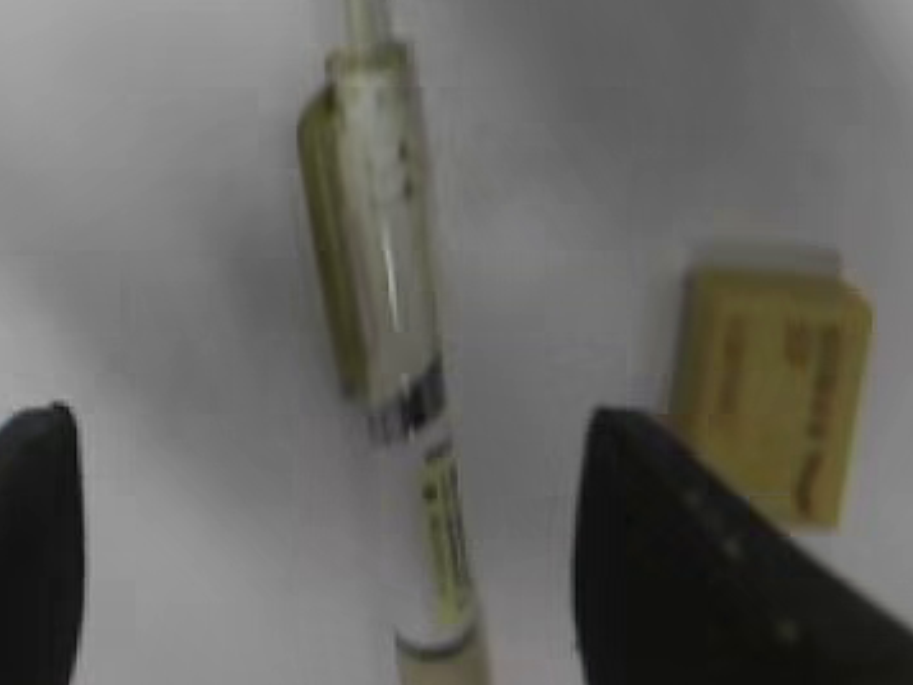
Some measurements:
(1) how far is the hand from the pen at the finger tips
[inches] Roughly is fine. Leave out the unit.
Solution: 2
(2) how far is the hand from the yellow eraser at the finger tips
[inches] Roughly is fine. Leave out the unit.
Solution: 3
